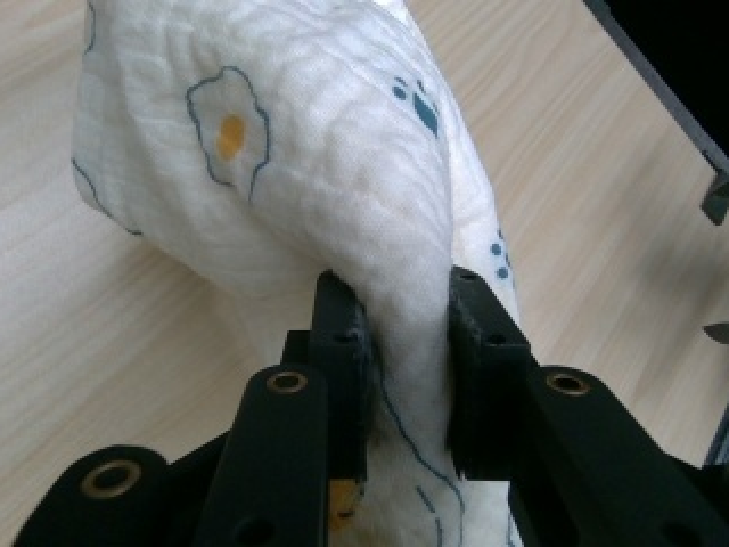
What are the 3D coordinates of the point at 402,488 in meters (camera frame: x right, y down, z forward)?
(0.007, 0.040, 0.091)

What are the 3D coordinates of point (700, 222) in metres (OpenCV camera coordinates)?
(0.247, -0.038, 0.366)

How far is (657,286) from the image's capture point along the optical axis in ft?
1.098

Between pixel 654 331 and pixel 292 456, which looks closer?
pixel 292 456

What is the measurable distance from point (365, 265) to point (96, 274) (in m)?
0.159

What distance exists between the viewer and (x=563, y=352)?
0.952ft

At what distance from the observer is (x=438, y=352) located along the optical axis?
0.087 m

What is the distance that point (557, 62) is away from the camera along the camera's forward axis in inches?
13.46

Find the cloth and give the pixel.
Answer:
(304, 147)

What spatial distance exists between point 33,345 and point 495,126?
0.268 metres

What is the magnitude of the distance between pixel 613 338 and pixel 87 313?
0.290 metres

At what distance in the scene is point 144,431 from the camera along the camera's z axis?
196 millimetres

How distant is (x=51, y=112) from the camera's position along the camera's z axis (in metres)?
0.205

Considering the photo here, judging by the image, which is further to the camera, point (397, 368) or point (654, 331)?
point (654, 331)

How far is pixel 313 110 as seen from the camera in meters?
0.081

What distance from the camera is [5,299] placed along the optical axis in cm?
18.5

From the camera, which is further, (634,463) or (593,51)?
(593,51)
